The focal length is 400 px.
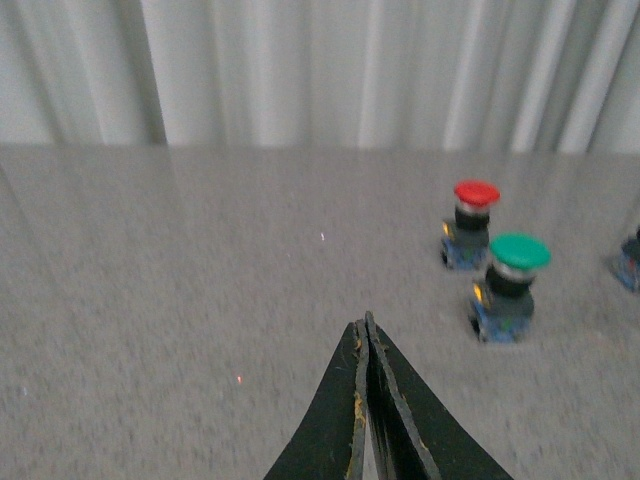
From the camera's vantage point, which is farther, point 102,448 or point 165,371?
point 165,371

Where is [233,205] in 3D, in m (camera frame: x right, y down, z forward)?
(-0.104, -0.049, 0.481)

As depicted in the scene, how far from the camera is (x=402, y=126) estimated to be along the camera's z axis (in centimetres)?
65.3

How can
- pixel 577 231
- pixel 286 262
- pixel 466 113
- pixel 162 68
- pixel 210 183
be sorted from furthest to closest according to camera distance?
pixel 466 113, pixel 162 68, pixel 210 183, pixel 577 231, pixel 286 262

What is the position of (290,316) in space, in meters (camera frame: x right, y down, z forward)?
(-0.023, 0.055, 0.313)

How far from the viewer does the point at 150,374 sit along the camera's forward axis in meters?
0.26

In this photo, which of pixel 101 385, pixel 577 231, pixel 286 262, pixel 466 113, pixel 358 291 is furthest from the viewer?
pixel 466 113

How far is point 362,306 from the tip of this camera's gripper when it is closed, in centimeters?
22.5

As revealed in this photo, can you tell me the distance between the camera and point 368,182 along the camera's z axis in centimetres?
54.1

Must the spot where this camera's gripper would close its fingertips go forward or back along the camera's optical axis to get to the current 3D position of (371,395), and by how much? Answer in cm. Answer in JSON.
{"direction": "back", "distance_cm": 1.8}

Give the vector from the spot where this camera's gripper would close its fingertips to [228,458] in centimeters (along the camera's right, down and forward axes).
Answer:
(-6.0, 9.7, 11.3)

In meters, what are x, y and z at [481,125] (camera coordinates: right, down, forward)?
(0.266, -0.198, 0.653)

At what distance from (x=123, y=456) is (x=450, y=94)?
2.032ft

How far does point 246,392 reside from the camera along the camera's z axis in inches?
9.89

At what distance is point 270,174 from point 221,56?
20.8 cm

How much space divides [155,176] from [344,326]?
390 millimetres

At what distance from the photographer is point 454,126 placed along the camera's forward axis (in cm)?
63.9

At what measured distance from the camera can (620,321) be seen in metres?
0.31

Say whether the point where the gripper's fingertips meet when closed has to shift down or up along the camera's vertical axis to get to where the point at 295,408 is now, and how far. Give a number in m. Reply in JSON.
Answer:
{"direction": "down", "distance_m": 0.080}

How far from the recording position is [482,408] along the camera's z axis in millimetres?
243

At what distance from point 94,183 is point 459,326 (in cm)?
49.4

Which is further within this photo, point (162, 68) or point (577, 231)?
point (162, 68)

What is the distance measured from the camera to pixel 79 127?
0.67 meters

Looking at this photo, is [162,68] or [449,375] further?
[162,68]

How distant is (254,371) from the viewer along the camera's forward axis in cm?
26.6

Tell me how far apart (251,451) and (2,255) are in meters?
0.34

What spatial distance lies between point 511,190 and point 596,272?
18.6 centimetres
